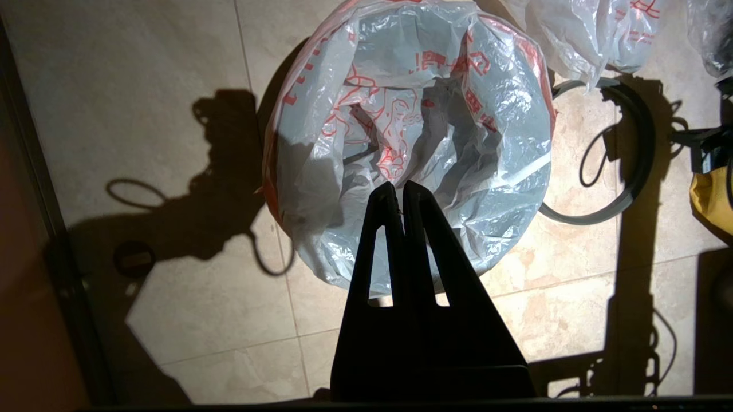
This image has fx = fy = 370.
- estimated depth of pixel (231,58) (inches): 21.5
- estimated depth of pixel (123,234) (inches): 22.4
- estimated depth of pixel (475,107) (inches): 13.5
- estimated depth of pixel (703,289) (inches): 29.0
- estimated depth of pixel (688,62) (inches): 25.6
- estimated depth of pixel (133,165) (inches): 21.7
